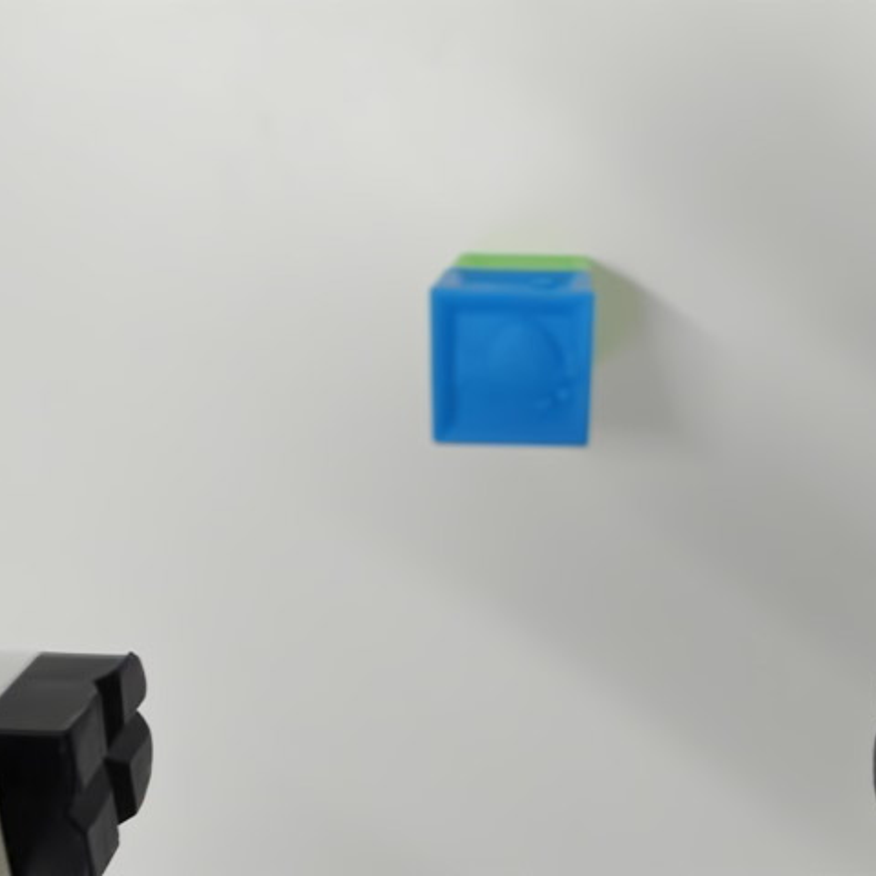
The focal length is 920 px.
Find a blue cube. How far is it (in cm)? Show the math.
Pixel: (511, 329)
Endpoints: (433, 354), (590, 357)
Span in the image = sqrt((590 - 433)^2 + (357 - 354)^2) = 157 px
Physical span ≈ 5.2 cm
Distance = focal length * physical span / span in the image = 920 * 5.2 / 157 = 30.5 cm
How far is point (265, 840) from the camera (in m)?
0.483
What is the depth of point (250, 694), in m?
0.459
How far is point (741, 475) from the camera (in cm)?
42.6
